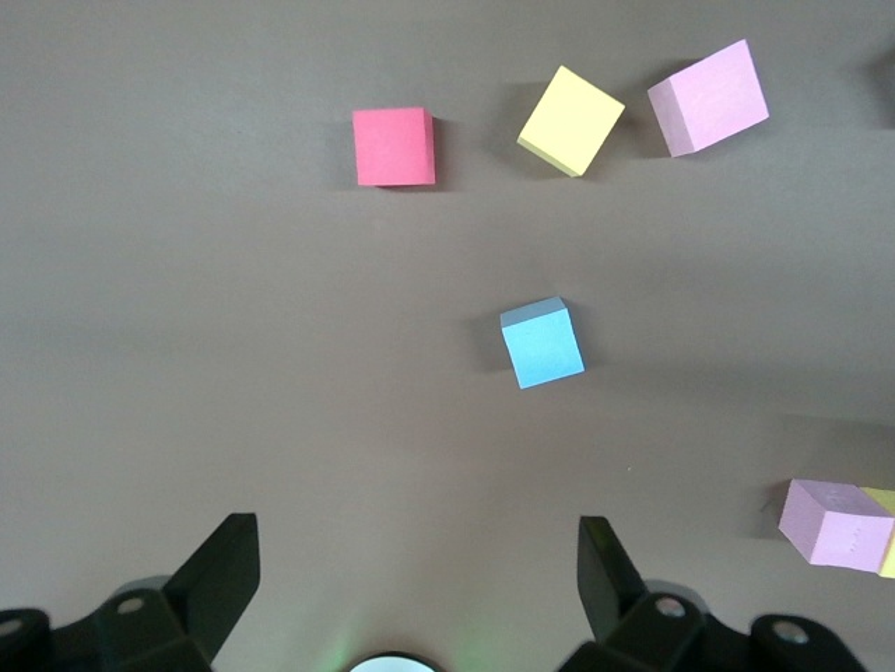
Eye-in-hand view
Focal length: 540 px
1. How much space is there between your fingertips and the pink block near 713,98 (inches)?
16.5 inches
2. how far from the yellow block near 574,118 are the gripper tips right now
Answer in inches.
14.6 inches
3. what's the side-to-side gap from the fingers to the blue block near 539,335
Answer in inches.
Right 3.4 inches
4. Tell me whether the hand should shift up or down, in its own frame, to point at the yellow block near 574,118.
Up
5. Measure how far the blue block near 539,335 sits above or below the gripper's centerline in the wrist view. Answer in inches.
Up 1.6 inches
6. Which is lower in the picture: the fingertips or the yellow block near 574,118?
The fingertips
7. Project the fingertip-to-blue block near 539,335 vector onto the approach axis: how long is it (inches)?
12.5 inches
